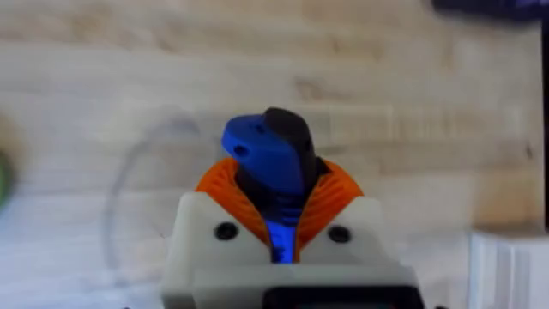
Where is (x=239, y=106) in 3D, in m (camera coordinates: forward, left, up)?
(0.340, 0.042, 0.048)

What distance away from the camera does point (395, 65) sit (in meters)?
0.41

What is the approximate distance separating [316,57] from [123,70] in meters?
0.21

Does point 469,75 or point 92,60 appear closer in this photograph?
point 92,60

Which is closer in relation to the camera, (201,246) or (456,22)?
(201,246)

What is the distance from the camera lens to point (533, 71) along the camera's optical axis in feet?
1.59

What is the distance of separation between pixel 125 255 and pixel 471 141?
1.491ft

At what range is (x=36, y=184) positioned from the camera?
0.916 ft

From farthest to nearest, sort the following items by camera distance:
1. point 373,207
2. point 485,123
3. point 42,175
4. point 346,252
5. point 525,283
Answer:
1. point 485,123
2. point 525,283
3. point 42,175
4. point 373,207
5. point 346,252

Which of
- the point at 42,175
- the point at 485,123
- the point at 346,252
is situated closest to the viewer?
the point at 346,252

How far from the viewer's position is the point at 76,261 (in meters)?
0.29

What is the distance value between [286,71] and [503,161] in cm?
35.2

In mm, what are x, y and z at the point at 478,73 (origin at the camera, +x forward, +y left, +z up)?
(450, -287, 111)

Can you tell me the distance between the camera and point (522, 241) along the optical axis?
0.40m

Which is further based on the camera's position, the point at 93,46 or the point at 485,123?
the point at 485,123

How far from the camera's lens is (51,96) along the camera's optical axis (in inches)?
11.28

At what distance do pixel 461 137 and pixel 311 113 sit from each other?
0.748ft

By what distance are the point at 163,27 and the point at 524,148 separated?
0.53m

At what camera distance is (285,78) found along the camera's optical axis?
35.8 cm

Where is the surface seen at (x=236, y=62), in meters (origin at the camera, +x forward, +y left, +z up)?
(0.342, 0.046, 0.096)

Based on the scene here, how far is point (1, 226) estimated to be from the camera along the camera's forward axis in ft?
0.88

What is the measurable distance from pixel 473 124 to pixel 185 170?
1.295 ft

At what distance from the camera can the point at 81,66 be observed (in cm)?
29.6
